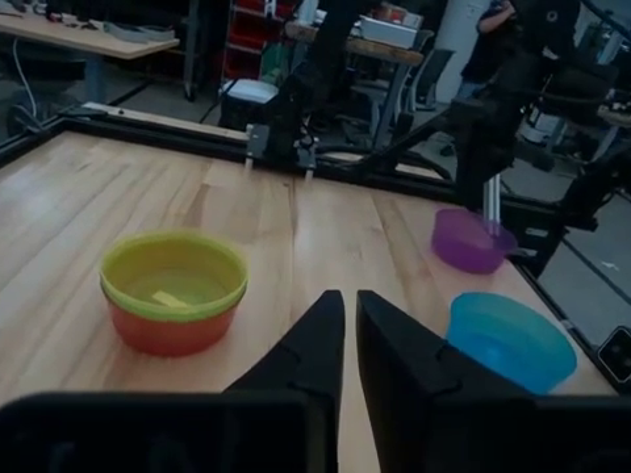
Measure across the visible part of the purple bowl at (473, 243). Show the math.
Real size ≈ 10.3 cm
Edges: (433, 227), (503, 257)
Size in the image = √((503 - 433)² + (257 - 227)²) = 76 px
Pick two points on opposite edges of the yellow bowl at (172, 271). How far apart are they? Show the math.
Real size ≈ 11.2 cm
Edges: (100, 276), (246, 276)
Size in the image = 246 - 100 = 146 px
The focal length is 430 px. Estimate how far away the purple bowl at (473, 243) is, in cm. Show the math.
Depth = focal length · real size / size in the image = 430 · 10.3 / 76 = 58.3 cm
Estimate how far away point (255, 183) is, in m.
0.682
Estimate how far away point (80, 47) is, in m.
1.777
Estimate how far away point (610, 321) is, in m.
2.222
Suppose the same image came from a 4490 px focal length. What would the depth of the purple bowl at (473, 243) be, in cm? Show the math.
Depth = focal length · real size / size in the image = 4490 · 10.3 / 76 = 608.5 cm
